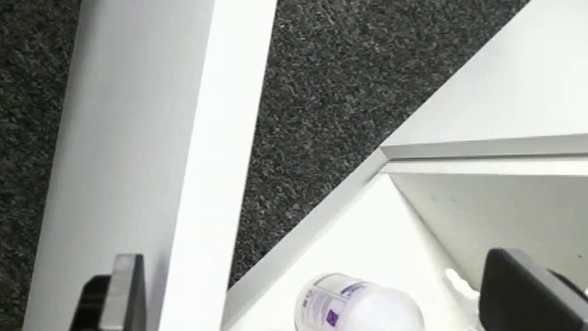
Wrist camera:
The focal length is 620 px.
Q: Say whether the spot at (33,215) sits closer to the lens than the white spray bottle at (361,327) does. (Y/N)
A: N
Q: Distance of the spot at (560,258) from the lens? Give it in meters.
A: 0.607 meters
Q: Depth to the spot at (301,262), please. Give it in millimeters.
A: 691 millimeters
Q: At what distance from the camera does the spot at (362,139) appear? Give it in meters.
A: 0.910 meters
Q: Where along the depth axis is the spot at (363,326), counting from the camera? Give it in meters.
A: 0.576 meters
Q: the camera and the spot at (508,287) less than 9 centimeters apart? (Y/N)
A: N
